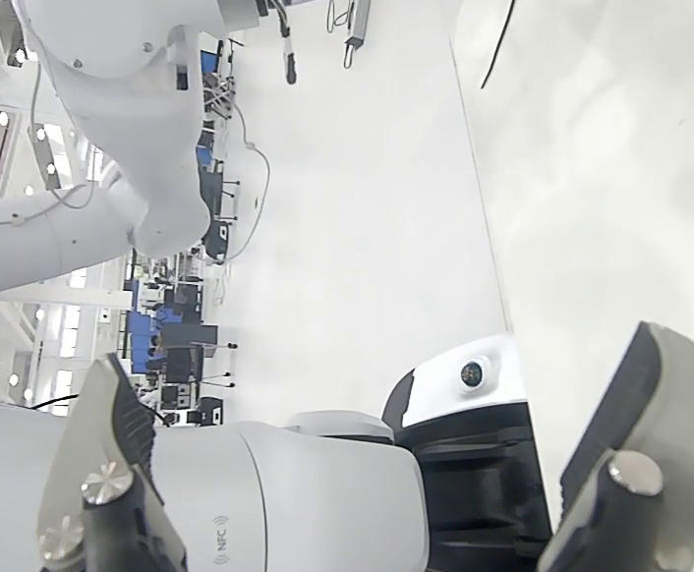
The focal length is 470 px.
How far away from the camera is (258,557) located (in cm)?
37.6

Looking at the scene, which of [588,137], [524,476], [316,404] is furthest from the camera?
[316,404]

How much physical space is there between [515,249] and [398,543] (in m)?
0.311

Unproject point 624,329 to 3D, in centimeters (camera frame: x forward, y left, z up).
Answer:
(25.8, -15.9, -2.5)

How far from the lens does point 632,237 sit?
26.2 centimetres

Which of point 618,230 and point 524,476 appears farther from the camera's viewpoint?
point 524,476

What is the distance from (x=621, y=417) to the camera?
0.079 m

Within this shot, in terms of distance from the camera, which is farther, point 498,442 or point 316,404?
point 316,404

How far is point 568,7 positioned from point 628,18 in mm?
61

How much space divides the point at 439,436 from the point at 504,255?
25.24 inches

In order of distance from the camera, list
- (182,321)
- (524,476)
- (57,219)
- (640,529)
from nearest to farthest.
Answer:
(640,529), (57,219), (524,476), (182,321)

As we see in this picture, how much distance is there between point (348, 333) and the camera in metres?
2.252

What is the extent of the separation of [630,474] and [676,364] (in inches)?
0.96

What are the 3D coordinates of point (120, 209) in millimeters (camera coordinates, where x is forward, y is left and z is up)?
(461, 213, 73)

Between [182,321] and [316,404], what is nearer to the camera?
[316,404]

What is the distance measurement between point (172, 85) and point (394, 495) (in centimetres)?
41.6

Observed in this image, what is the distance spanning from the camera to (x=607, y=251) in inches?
10.84

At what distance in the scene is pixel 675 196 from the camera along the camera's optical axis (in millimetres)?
241

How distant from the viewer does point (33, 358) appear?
4.686m

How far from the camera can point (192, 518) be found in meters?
0.370

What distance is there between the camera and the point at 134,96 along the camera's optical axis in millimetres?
337

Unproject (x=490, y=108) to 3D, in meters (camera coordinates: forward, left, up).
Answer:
(0.405, -0.125, 0.148)

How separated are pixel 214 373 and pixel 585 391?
14.009ft
